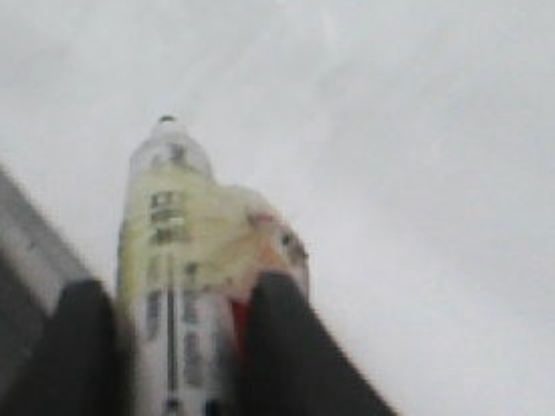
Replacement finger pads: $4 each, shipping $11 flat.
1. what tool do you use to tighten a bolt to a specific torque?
A torque wrench
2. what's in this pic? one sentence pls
A dark gripper is holding a white, pen-like tube with black print and a yellowish patch, against a pale, whitish background.
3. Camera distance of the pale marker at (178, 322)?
~0.112 metres.
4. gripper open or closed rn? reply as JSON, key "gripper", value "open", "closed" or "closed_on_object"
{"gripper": "closed_on_object"}
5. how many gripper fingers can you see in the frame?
Two fingers
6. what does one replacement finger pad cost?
$4
